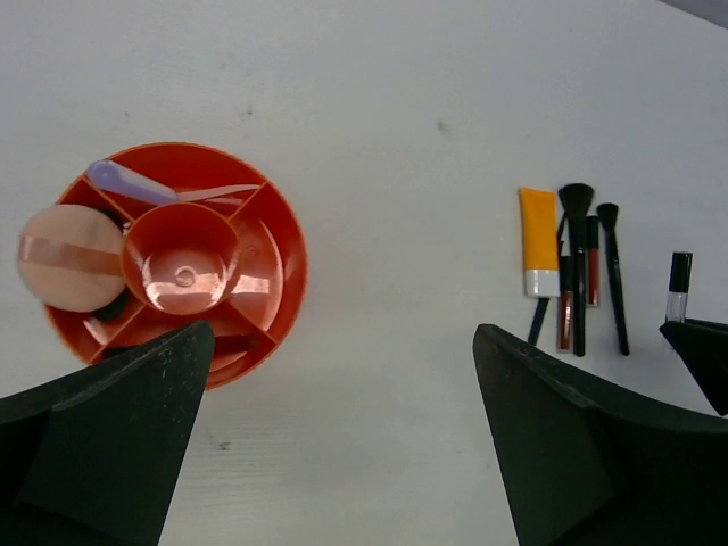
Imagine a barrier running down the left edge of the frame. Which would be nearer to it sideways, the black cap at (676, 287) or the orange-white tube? the orange-white tube
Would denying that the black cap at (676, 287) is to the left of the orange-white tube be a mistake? no
